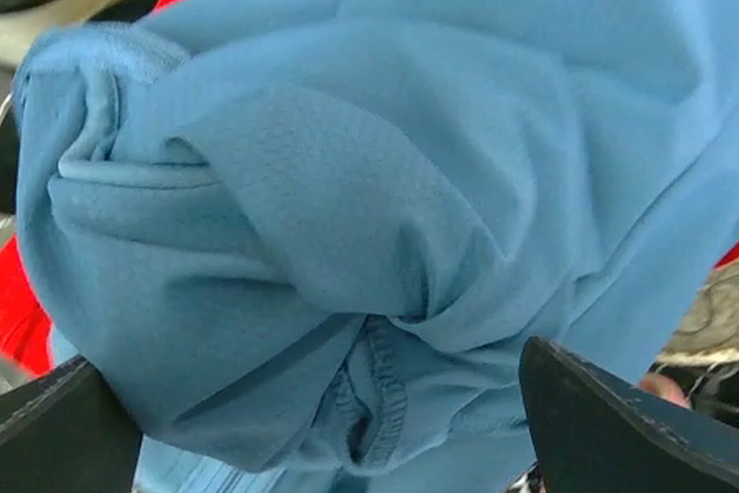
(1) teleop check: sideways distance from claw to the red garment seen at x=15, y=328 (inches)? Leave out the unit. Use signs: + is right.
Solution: -4.9
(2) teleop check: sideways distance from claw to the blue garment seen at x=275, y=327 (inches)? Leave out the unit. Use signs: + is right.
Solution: -0.5
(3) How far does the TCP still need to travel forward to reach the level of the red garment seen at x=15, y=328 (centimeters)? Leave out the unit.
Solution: 6.3
